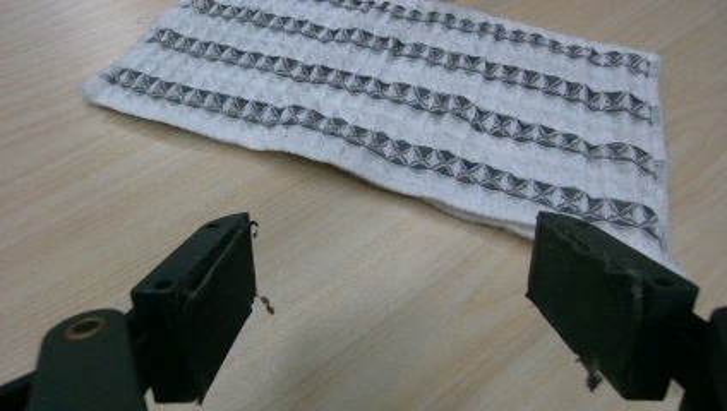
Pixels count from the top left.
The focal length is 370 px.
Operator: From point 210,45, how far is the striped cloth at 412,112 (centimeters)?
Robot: Roughly 12.5 cm.
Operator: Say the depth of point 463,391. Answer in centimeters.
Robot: Roughly 11.9 cm.
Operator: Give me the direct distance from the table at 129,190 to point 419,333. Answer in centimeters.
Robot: Roughly 13.5 cm.
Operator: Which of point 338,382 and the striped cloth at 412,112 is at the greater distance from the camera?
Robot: The striped cloth at 412,112.
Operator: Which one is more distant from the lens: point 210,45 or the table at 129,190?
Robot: Point 210,45.
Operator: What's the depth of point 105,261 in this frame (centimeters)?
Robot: Roughly 14.4 cm.
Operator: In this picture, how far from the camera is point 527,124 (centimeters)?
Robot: Roughly 18.1 cm.
